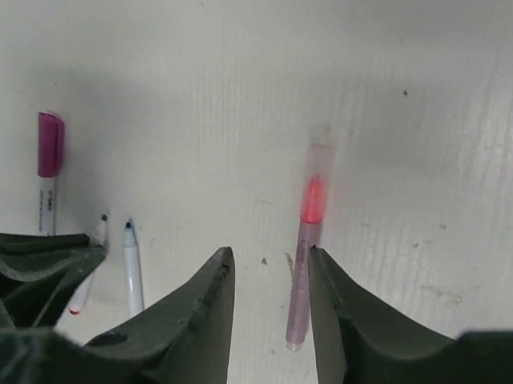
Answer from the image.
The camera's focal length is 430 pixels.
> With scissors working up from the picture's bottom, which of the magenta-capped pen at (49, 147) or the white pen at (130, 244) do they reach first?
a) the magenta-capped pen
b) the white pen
b
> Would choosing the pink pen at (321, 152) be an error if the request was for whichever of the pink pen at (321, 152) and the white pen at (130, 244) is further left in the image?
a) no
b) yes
b
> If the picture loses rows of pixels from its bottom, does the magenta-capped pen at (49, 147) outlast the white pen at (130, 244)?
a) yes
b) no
a
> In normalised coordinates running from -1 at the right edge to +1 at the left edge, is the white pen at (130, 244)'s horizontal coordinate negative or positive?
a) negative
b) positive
b
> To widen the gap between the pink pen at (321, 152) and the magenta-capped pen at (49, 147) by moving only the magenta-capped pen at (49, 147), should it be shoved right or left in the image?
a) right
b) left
b
